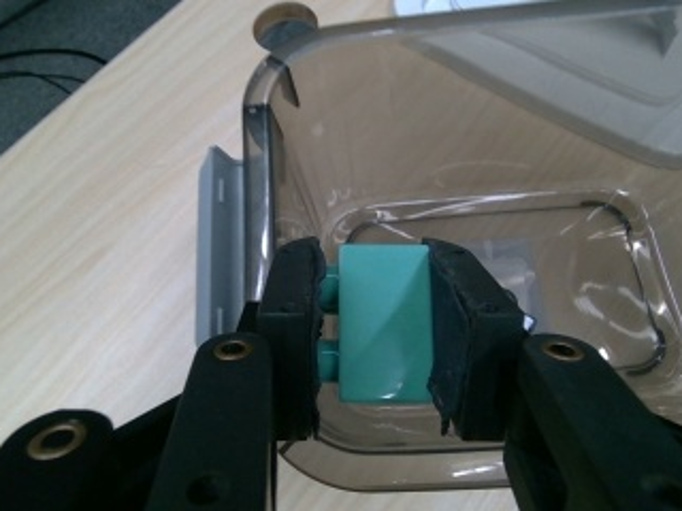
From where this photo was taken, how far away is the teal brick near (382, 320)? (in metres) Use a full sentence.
The distance from the camera to the teal brick near (382, 320) is 0.095 meters.

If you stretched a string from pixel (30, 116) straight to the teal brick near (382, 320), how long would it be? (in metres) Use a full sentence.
In the real scene, pixel (30, 116) and the teal brick near (382, 320) are separated by 1.314 meters, point to point.

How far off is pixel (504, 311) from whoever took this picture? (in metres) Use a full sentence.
In this image, the depth of pixel (504, 311) is roughly 0.077 meters.

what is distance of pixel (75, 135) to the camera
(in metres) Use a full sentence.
Judging by eye, pixel (75, 135) is 0.324 meters from the camera.

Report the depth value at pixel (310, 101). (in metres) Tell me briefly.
The picture puts pixel (310, 101) at a depth of 0.196 meters.

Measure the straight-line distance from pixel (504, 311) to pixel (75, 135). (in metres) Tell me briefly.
The distance separating pixel (504, 311) and pixel (75, 135) is roughly 0.342 meters.

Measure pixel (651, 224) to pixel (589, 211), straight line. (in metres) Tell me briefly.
The Euclidean distance from pixel (651, 224) to pixel (589, 211) measures 0.037 meters.

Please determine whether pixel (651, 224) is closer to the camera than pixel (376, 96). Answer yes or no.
No

